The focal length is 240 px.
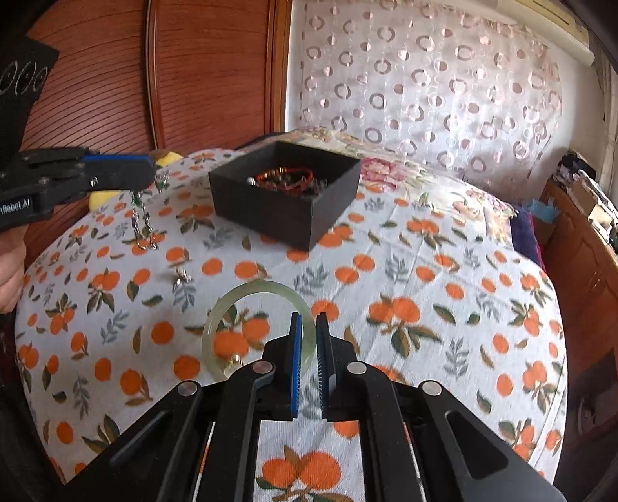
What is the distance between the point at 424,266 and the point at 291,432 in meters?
0.192

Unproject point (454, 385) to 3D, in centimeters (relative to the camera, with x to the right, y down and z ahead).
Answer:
(10.8, 9.8, 13.3)

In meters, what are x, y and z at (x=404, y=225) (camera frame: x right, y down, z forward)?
(0.113, -0.032, 0.272)

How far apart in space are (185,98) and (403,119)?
1651 mm

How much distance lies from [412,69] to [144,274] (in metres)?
2.108

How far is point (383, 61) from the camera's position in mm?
1438

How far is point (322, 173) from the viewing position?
0.300 metres

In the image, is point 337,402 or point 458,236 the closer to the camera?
point 337,402

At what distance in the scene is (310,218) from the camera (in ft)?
0.656

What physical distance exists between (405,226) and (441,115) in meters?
1.865

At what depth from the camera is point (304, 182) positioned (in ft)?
0.919

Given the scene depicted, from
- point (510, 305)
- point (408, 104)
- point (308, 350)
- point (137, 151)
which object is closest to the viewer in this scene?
point (308, 350)

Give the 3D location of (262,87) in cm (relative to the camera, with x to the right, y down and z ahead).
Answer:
(-25.4, -91.3, 110.1)

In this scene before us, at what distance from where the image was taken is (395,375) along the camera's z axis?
0.143m

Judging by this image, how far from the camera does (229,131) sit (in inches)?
42.06

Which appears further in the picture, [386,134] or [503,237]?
[386,134]

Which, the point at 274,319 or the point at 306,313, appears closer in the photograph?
the point at 306,313

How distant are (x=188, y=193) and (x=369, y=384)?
13.26 inches

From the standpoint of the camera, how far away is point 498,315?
17.8 cm

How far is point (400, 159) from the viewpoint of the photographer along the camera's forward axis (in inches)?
47.35

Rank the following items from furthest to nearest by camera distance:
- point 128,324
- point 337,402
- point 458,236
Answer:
point 458,236 > point 128,324 > point 337,402

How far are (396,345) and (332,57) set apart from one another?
228.5 cm

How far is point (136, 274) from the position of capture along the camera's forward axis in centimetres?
19.6
